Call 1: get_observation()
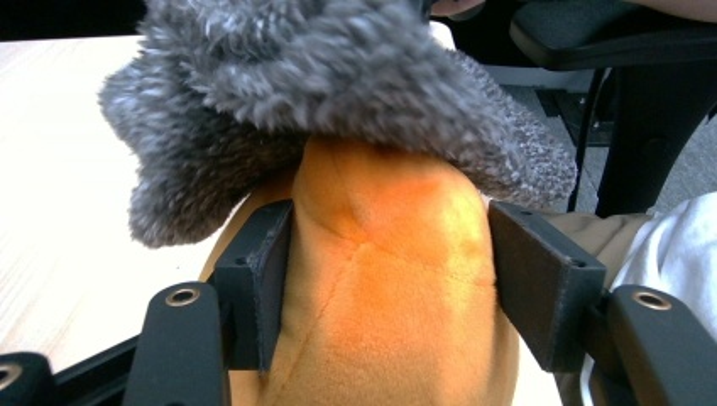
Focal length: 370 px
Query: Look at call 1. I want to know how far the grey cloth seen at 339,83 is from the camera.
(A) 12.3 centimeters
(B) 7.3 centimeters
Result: B
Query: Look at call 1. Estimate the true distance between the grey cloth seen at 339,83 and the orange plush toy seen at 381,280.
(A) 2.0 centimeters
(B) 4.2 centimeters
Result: B
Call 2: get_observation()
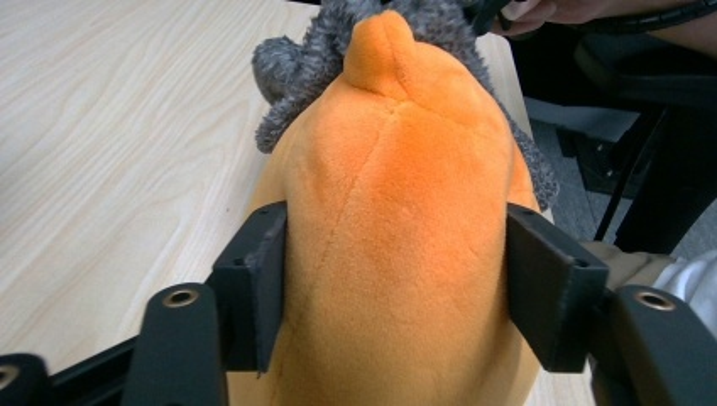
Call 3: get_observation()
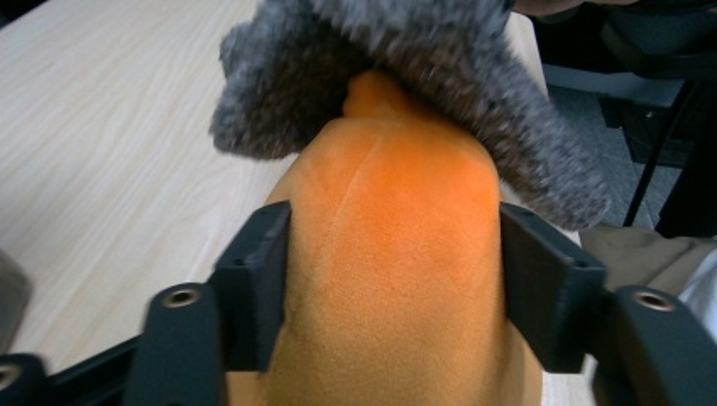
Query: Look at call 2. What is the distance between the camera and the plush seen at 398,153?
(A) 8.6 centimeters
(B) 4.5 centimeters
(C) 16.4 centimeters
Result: A
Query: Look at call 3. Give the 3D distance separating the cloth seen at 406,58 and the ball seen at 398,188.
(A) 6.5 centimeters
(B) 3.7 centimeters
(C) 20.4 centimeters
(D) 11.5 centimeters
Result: B
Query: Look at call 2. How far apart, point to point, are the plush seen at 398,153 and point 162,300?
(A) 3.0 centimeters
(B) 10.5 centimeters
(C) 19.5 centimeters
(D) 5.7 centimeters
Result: D
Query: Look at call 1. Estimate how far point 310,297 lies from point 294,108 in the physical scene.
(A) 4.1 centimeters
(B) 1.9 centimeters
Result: A
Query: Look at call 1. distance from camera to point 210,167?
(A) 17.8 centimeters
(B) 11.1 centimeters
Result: B
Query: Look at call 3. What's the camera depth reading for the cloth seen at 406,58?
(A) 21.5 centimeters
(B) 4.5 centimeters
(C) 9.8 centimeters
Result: C
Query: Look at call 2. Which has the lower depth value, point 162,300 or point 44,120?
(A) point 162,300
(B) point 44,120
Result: A
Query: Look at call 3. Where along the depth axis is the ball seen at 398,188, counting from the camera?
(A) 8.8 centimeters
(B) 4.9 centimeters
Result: A
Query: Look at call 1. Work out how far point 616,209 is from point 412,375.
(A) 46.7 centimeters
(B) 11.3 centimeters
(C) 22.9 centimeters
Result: A
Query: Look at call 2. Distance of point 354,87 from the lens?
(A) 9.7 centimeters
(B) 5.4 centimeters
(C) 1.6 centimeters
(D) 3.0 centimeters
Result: A
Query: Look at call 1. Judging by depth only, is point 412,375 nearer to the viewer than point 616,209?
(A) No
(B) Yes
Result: B
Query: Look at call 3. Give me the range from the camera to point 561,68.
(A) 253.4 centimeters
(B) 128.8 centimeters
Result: B
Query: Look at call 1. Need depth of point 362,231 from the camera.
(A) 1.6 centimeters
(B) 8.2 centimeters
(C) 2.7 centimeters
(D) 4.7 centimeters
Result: B
